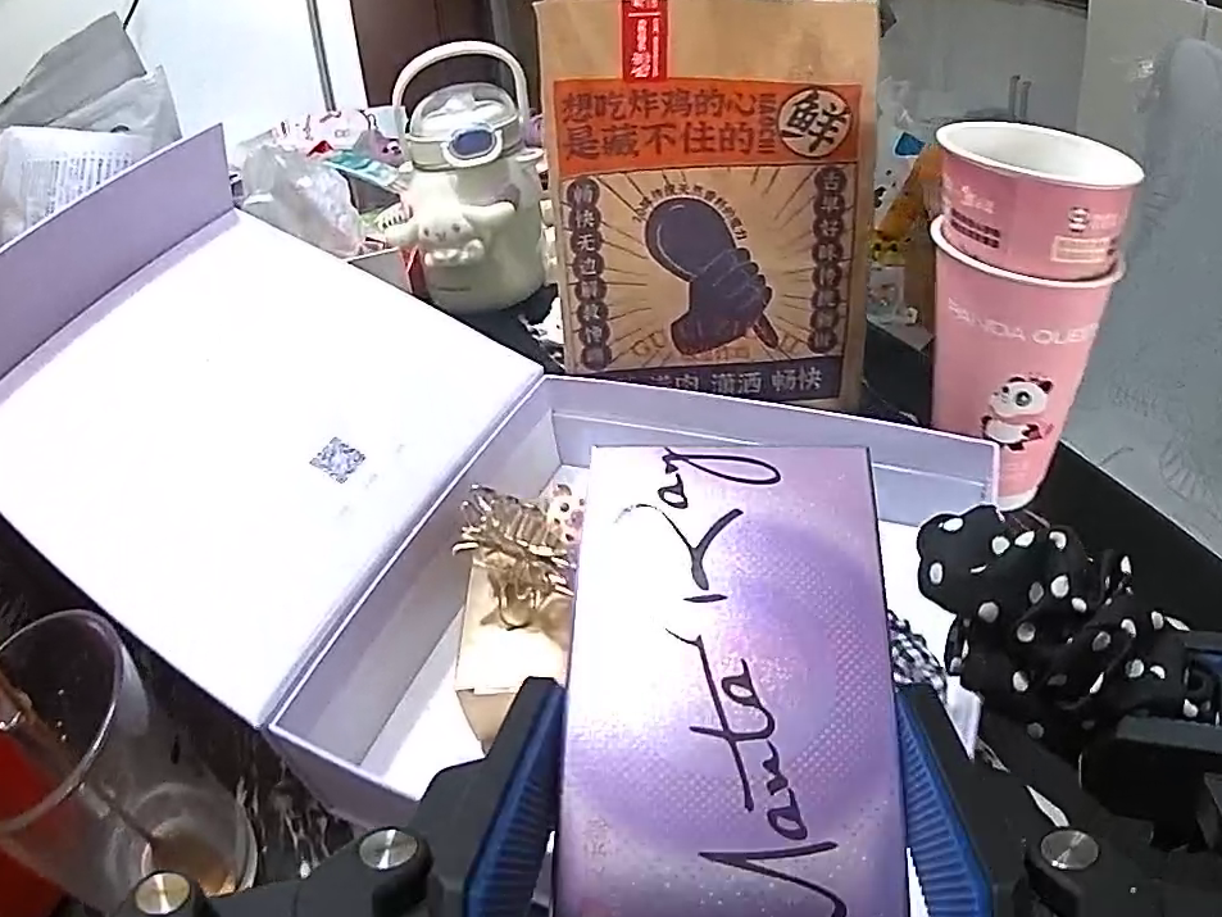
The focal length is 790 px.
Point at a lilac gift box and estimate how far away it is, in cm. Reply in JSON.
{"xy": [734, 838], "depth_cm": 10.0}
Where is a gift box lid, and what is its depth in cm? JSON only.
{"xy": [207, 416], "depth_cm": 28.4}
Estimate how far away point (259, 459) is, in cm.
28.4
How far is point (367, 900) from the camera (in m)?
0.067
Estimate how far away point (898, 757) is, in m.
0.107
